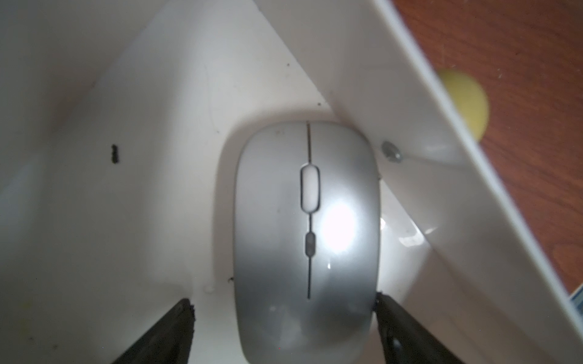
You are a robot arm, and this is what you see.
Prompt: Okay, the point at (457, 49) versus the silver mouse at (307, 239): which one's closer to the camera? Reply in plain English.
Response: The silver mouse at (307, 239).

Prompt: Can you tell how far the point at (506, 51) is from the camera in cm? A rough figure will do. Reply in plain English.
Response: The depth is 14 centimeters.

Prompt: Between the point at (437, 12) and the point at (292, 316), which is at greater depth? Reply in plain English.
Response: The point at (437, 12) is the farther one.

Prompt: How far is the point at (195, 32) from me, looking through this camera in cm? A rough figure will do. Reply in plain English.
Response: Estimated at 9 centimeters.

Prompt: What is the depth value of the point at (267, 207) in cm? A rough figure will do. Reply in plain English.
Response: 9 centimeters.

